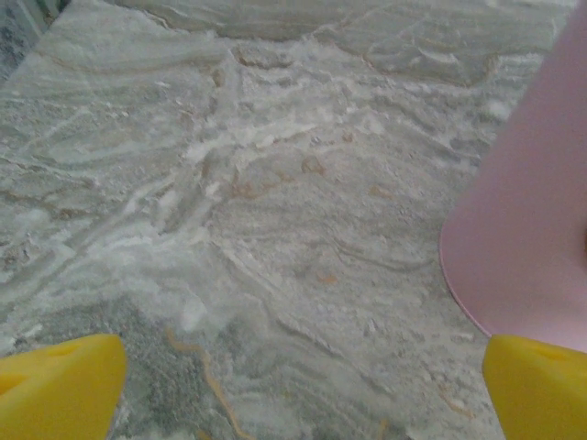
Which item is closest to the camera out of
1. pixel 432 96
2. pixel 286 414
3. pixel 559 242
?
pixel 559 242

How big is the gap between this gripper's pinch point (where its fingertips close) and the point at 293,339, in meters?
0.071

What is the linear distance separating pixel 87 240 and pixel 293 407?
0.450ft

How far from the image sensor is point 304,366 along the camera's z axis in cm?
15.5

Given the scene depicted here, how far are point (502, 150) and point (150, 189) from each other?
18.1 centimetres

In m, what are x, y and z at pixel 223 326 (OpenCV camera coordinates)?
(-0.034, 0.049, 0.165)

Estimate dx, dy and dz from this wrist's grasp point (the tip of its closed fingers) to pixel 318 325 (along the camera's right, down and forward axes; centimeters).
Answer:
(0.8, 1.3, 7.2)

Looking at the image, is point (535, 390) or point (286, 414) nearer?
point (535, 390)

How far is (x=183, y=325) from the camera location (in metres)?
0.166

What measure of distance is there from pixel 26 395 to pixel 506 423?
10.1cm

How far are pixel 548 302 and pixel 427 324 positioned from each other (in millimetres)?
53

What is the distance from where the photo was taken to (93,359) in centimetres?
8.1

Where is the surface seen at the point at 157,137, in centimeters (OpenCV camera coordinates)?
(-9.3, -5.5, 23.7)

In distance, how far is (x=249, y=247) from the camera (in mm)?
189

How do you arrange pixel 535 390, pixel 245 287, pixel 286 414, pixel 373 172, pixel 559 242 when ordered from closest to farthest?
pixel 535 390 < pixel 559 242 < pixel 286 414 < pixel 245 287 < pixel 373 172

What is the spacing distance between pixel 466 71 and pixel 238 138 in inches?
7.21

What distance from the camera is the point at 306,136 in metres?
0.235

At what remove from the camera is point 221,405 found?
0.147 m

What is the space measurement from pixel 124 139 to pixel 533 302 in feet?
0.792

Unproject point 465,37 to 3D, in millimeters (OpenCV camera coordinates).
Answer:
(142, -156, 302)

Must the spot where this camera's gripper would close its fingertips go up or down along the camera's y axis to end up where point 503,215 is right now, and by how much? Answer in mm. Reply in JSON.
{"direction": "up", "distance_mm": 37}

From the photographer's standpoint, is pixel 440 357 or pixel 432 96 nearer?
pixel 440 357

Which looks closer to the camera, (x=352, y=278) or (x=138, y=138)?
(x=352, y=278)

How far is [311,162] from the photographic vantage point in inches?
8.74

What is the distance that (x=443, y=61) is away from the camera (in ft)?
0.923

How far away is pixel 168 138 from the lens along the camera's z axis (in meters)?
0.236

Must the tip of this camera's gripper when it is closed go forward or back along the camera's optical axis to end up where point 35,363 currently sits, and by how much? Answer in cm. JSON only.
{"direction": "back", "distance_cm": 1.9}
